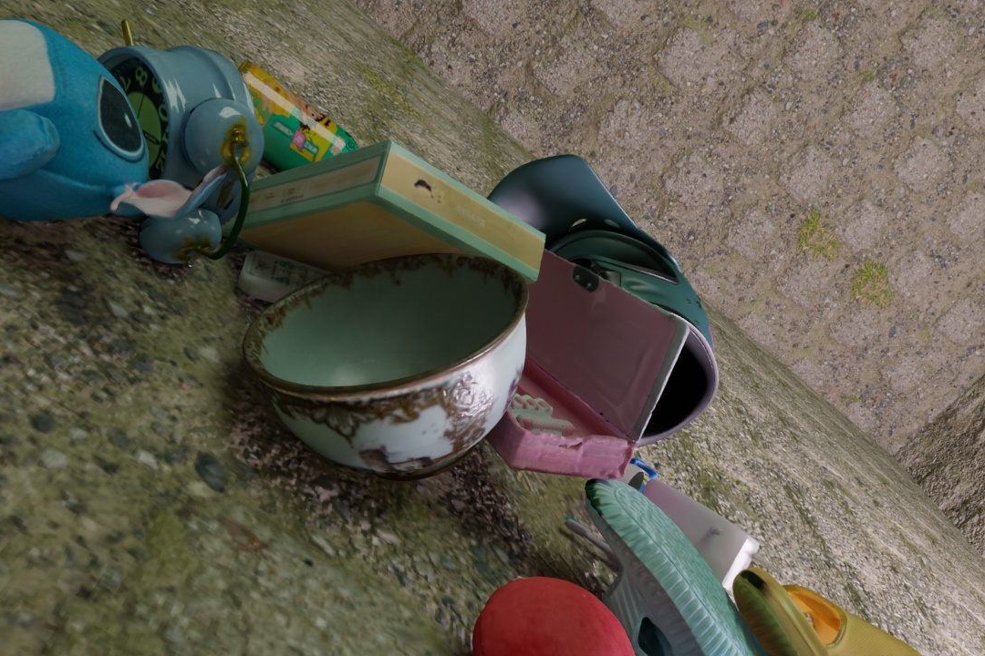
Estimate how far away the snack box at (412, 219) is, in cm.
58.7
